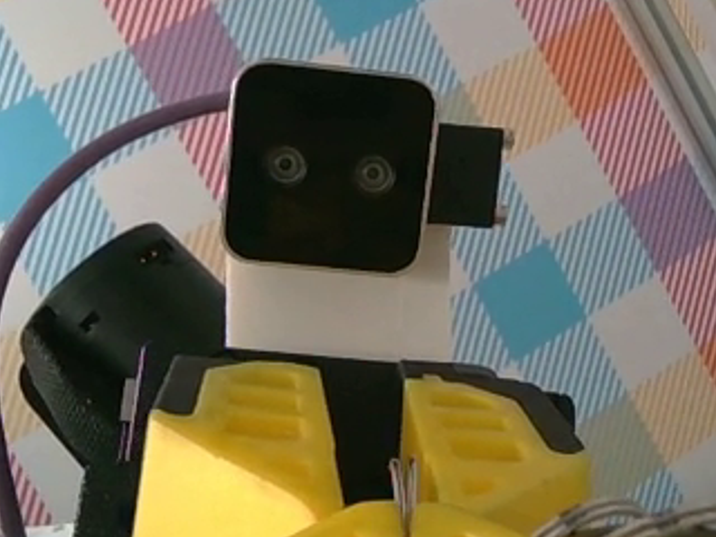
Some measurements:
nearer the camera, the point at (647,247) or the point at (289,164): The point at (289,164).
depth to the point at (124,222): 80.8 cm.
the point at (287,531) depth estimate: 10.4 cm.
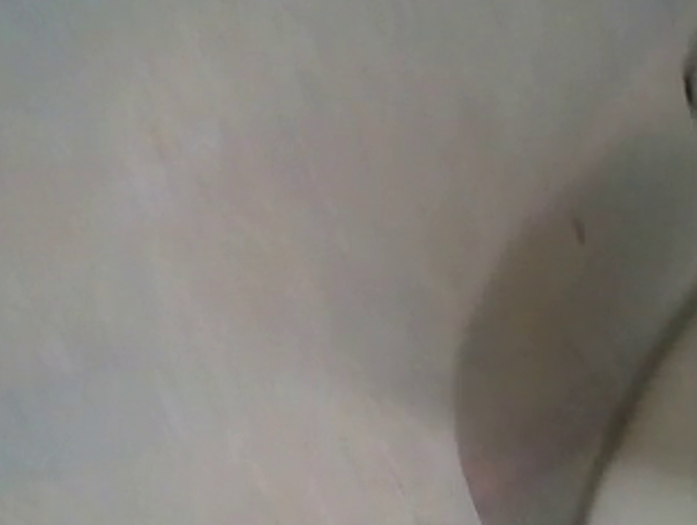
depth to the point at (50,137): 16.8 cm.
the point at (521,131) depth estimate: 9.3 cm.
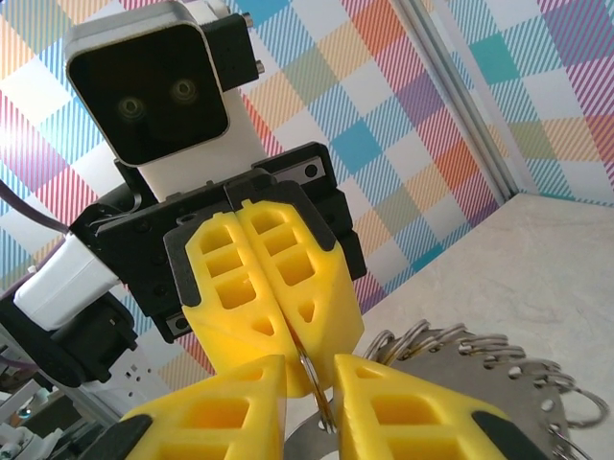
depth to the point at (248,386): 7.3 cm.
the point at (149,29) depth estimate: 11.1 cm.
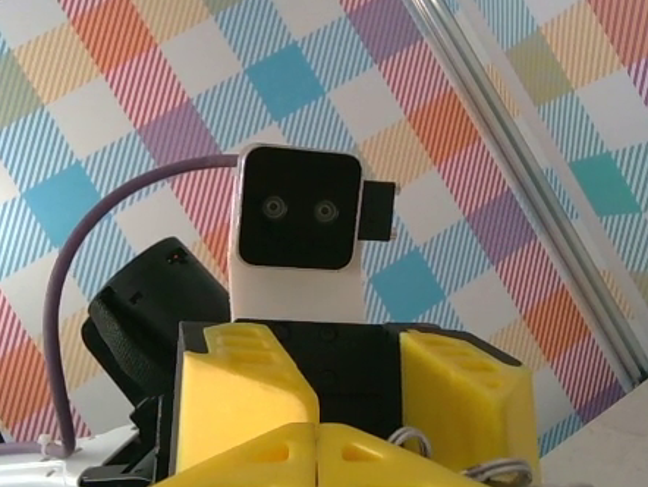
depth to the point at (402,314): 85.3 cm.
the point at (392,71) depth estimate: 85.9 cm.
